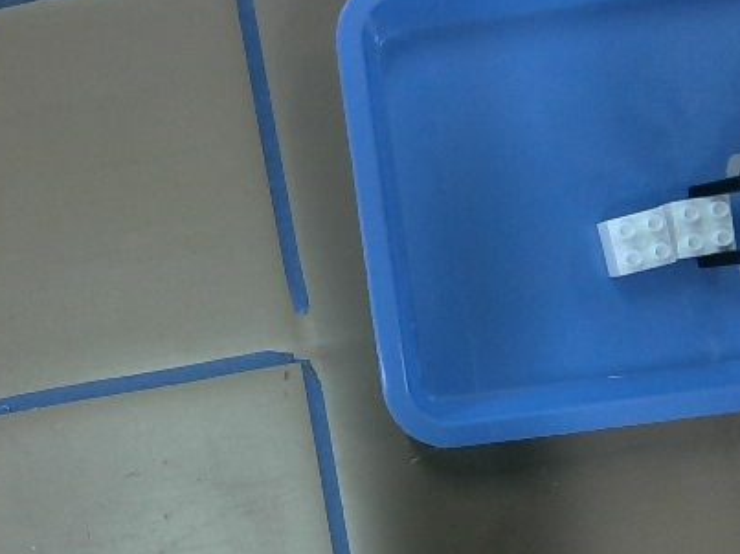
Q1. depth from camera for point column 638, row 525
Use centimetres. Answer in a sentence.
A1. That's 50.6 cm.

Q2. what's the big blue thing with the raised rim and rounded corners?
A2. a plastic tray

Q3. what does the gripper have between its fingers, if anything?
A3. a white toy block

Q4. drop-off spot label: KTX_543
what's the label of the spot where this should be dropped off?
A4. KTX_543

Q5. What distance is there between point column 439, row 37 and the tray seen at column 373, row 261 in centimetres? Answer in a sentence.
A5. The distance is about 14.2 cm.

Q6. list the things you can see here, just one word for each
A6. tray, blocks, tape, table, gripper

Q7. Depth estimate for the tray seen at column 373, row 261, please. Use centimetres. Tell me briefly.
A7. Roughly 47.5 cm.

